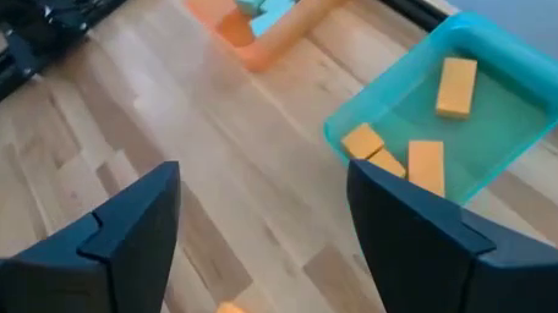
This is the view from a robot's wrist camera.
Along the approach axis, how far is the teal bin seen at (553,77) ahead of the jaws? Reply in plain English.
Along where the gripper points, the separation between its tips and the teal bin seen at (553,77) is 230 millimeters.
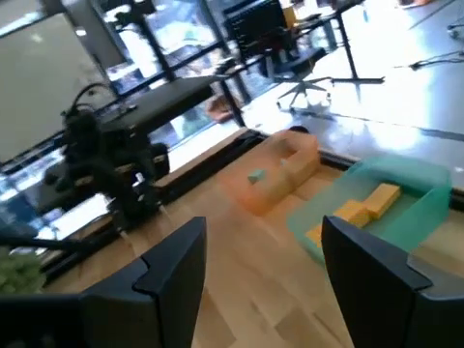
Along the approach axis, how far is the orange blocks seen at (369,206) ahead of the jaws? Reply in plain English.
Along where the gripper points, the separation between its tips and the orange blocks seen at (369,206) is 319 millimeters.
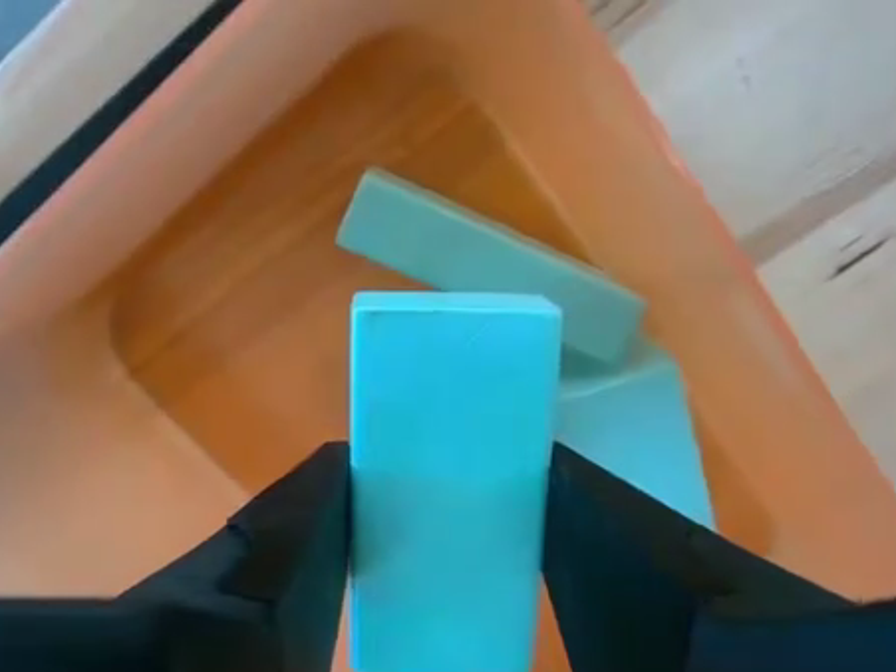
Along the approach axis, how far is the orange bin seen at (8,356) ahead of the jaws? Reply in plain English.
Along where the gripper points, the separation between its tips and the orange bin seen at (8,356) is 26 millimeters.
